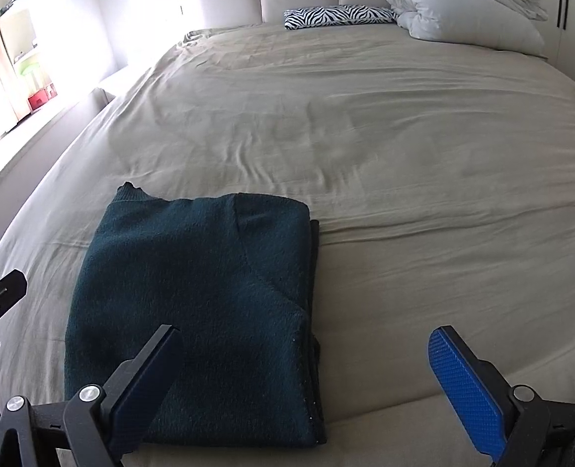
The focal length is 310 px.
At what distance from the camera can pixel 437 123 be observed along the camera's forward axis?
537 millimetres

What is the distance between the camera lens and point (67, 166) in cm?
61.7

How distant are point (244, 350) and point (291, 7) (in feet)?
6.322

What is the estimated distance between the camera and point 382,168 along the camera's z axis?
452mm

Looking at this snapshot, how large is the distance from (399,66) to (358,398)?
89.8cm

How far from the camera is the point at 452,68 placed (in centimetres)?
78.6

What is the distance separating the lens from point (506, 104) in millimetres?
597

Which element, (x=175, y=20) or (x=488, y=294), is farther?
(x=175, y=20)

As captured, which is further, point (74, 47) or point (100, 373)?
point (74, 47)

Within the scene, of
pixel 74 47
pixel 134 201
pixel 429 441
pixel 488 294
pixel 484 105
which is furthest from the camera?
pixel 74 47

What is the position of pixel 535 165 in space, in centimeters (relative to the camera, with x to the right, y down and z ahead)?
(45.2, -13.0, 42.4)

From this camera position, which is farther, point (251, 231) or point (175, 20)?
point (175, 20)

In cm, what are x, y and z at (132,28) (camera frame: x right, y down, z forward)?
(-116.4, -150.6, 169.2)

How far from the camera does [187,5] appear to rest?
1.568 m

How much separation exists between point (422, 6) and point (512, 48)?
45.5 cm

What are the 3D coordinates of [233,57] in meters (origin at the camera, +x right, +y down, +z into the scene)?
(-0.223, -0.695, 1.072)

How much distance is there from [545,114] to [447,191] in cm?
55.3

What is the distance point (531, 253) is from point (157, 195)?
55.0cm

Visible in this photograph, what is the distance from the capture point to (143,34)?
1.743 metres

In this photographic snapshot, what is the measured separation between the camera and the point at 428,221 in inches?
14.33

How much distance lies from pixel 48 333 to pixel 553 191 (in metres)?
0.801

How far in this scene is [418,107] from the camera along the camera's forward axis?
23.13 inches

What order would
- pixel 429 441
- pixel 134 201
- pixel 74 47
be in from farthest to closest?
pixel 74 47 > pixel 134 201 > pixel 429 441
